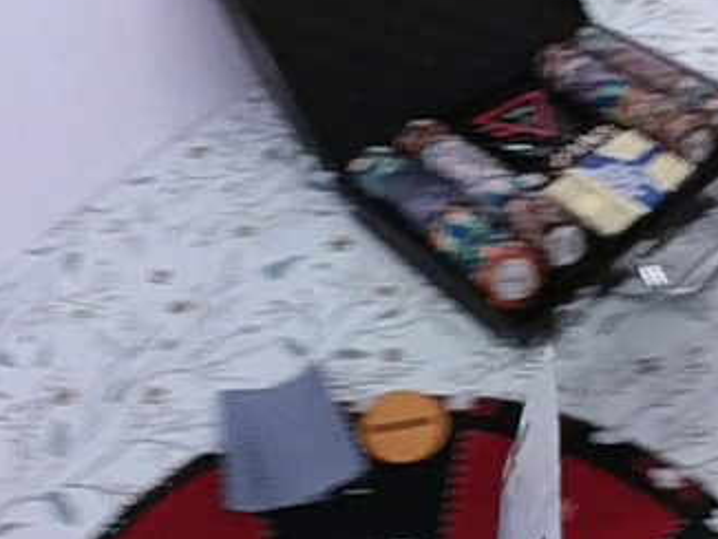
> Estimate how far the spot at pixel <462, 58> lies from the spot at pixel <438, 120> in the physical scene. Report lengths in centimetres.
6.1 centimetres.
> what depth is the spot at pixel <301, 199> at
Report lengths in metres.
0.592 metres.
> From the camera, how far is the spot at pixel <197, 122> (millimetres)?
696 millimetres.
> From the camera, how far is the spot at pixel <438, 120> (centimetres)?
58.2 centimetres.
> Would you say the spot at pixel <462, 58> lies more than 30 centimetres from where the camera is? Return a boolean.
True
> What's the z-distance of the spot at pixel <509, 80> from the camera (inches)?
23.9 inches.
